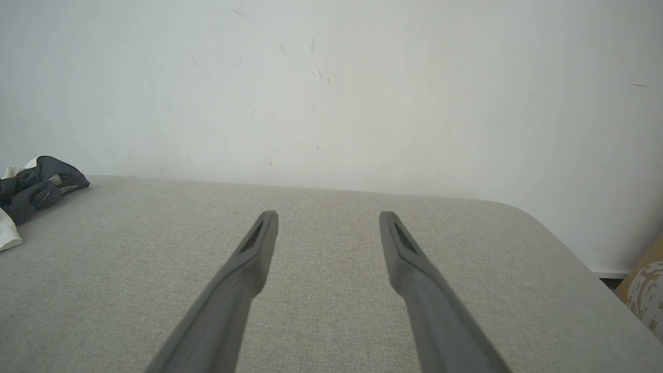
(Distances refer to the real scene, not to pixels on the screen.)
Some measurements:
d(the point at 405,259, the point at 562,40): 62.3 cm
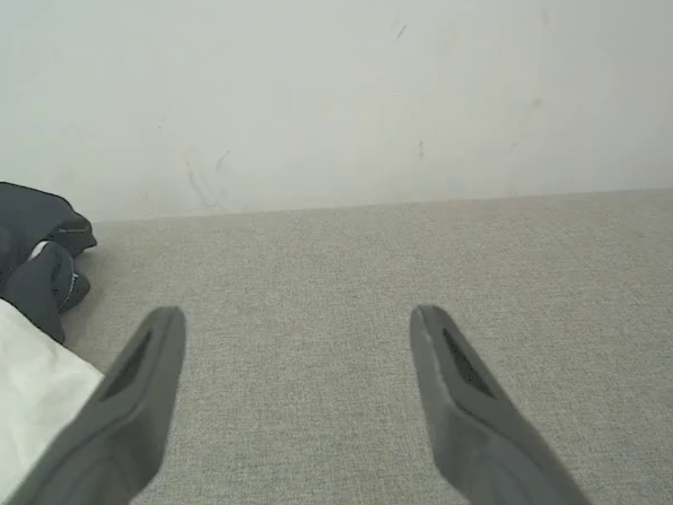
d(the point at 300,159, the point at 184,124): 13.2 cm
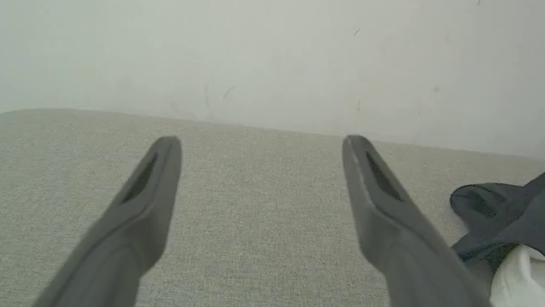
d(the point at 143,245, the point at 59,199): 32.2 cm
